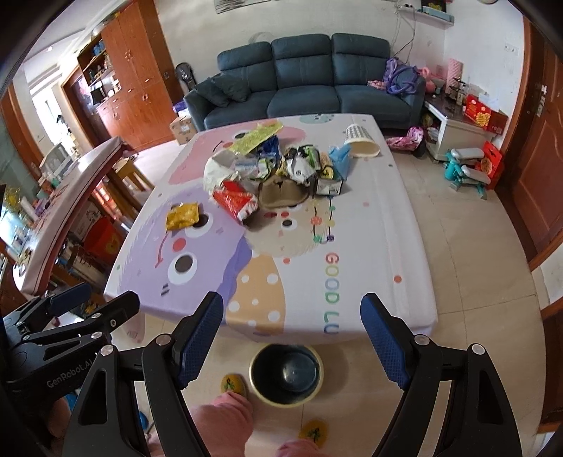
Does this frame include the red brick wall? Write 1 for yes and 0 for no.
0

the depth at the spot at pixel (369, 233)? Use mm. Reply in plain English.
The spot at pixel (369, 233) has a depth from the camera of 357 mm.

Identify the one closer to the camera: the spot at pixel (335, 77) or the dark trash bin seen at (285, 374). Reply in plain English. Not visible? Then just say "absent".
Comparing the spot at pixel (335, 77) with the dark trash bin seen at (285, 374), the nearer to the camera is the dark trash bin seen at (285, 374).

